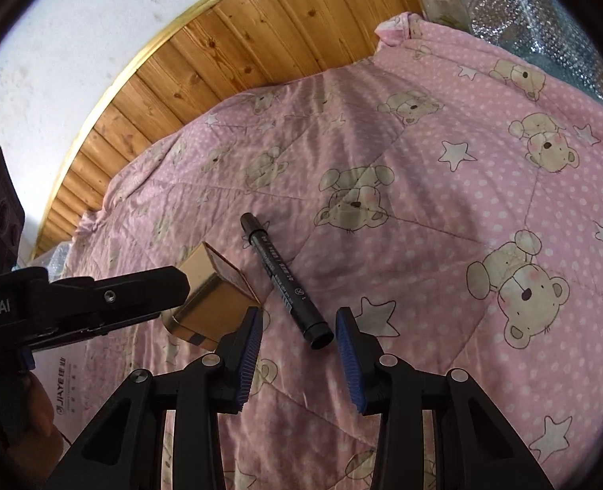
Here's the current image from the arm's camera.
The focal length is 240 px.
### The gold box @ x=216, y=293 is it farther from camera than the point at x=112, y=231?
no

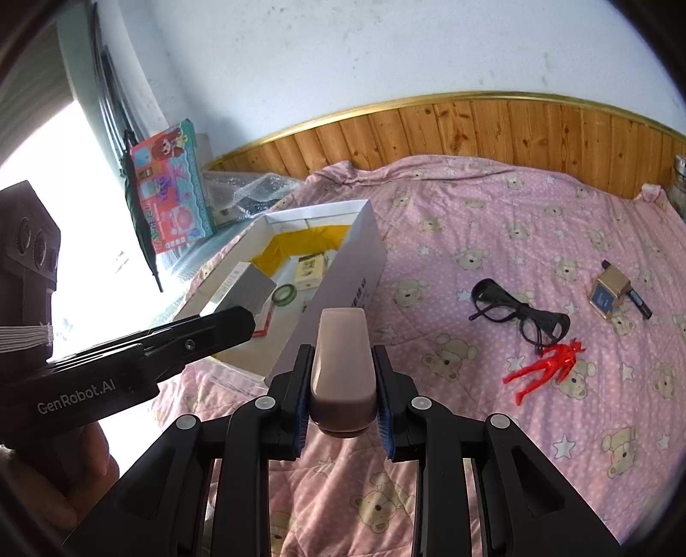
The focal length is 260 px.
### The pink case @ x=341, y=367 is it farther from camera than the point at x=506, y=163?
no

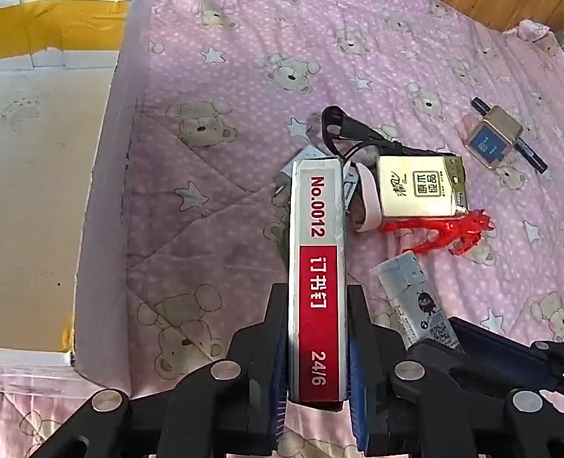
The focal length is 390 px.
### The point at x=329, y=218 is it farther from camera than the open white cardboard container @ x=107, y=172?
no

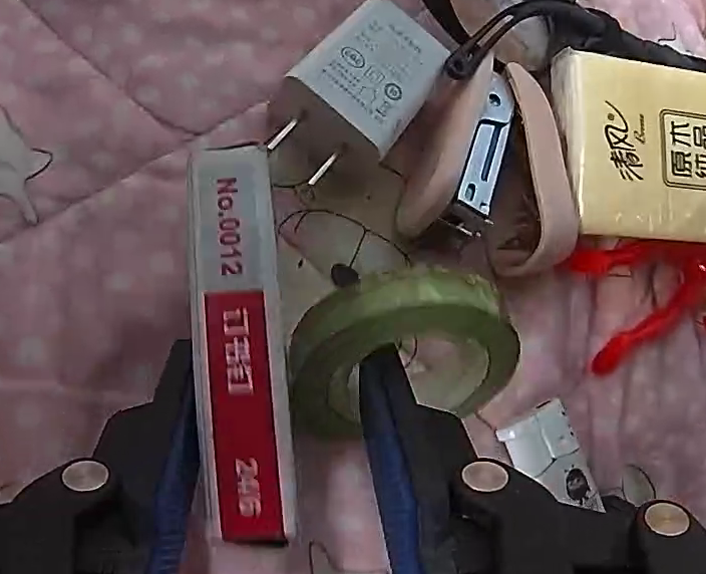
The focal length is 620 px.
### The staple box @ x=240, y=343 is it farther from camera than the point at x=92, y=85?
no

